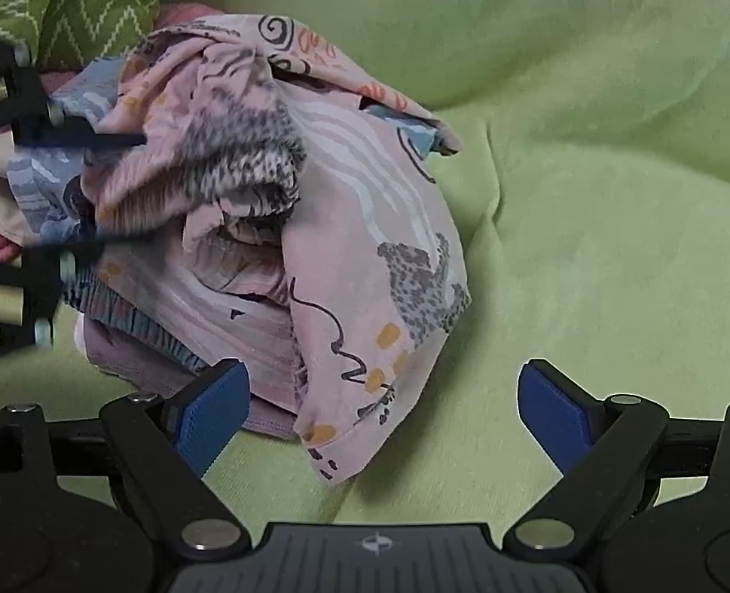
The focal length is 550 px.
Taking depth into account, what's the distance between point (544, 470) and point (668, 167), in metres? Around 0.305 metres.
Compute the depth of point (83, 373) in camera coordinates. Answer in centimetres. Estimated at 26.7 centimetres.
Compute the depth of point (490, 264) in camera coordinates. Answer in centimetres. Its depth is about 34.9 centimetres.
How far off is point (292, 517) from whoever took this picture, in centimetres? Maybe 23.1 centimetres.
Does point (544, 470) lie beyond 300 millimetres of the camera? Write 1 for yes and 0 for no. 0
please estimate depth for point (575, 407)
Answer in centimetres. 9.8 centimetres from the camera.
